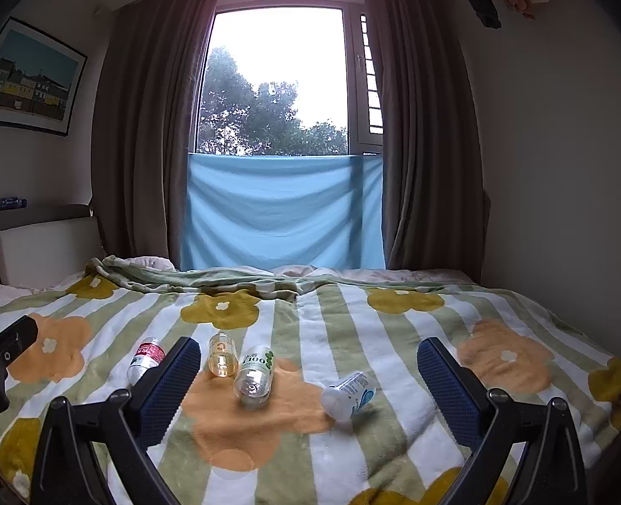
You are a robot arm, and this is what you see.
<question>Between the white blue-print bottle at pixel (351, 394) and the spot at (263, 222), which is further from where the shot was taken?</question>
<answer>the spot at (263, 222)</answer>
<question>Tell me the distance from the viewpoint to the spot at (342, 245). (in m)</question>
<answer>1.38 meters</answer>
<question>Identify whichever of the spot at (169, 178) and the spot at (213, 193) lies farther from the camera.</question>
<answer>the spot at (213, 193)</answer>
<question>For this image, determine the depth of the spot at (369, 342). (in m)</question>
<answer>0.57 meters</answer>
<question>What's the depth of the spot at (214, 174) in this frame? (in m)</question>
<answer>1.25 meters</answer>
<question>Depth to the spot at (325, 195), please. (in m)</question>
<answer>1.33 meters</answer>
